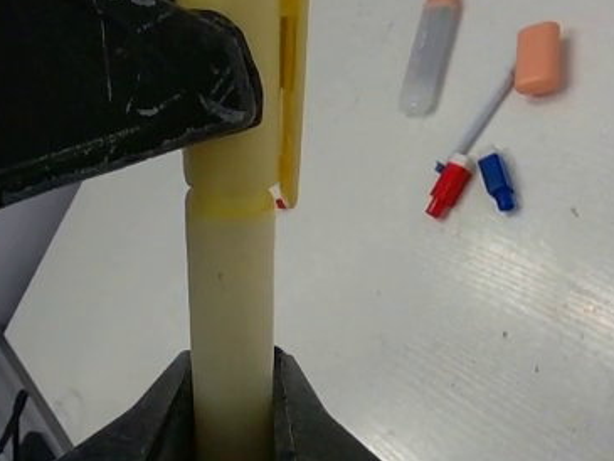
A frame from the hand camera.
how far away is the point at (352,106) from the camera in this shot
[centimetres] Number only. 49.8
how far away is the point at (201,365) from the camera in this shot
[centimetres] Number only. 10.9
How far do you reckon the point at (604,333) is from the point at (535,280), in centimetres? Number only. 4.7
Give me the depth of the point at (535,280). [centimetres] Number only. 36.8
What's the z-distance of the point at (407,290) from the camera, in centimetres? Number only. 41.6
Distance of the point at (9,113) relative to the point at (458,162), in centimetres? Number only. 35.3
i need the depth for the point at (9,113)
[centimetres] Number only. 8.6
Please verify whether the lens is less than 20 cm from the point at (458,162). no
